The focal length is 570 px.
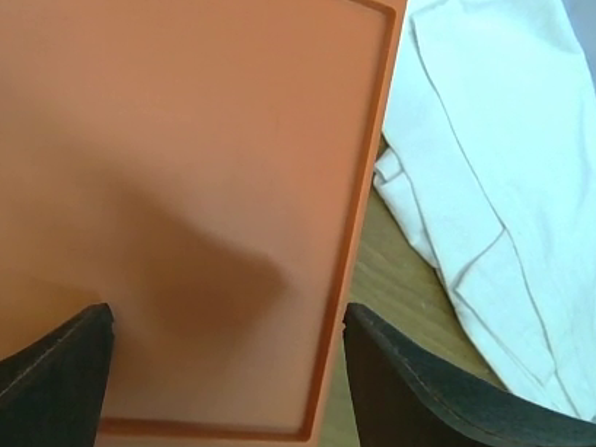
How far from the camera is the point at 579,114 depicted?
1.285ft

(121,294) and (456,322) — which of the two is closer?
(121,294)

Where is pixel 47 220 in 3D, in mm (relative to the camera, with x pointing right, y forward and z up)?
(-64, 141, 1)

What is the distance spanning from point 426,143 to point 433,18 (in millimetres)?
73

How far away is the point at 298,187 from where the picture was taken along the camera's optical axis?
0.168m

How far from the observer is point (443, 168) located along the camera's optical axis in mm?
359

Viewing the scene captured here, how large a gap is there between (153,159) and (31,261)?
4.1cm

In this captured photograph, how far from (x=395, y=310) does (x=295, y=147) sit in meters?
0.225

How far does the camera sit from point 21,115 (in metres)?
0.136

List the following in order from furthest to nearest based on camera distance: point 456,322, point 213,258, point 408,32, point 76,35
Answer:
point 456,322 > point 408,32 > point 213,258 > point 76,35

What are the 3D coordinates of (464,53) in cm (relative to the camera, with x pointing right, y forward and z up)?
(10.0, 35.9, 10.3)

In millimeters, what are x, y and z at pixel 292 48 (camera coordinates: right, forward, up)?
(-2, 163, 49)

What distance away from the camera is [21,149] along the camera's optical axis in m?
0.137

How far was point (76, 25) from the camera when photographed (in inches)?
5.48

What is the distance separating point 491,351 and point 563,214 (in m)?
0.102

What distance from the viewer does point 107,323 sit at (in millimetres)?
141

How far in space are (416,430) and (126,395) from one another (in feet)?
0.302

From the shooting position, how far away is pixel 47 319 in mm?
143

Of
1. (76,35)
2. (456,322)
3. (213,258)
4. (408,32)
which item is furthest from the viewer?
(456,322)

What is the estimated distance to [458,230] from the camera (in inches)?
14.31

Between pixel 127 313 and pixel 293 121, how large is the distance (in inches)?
2.80

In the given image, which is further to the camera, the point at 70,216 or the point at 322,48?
the point at 322,48

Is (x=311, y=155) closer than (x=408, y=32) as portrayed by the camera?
Yes
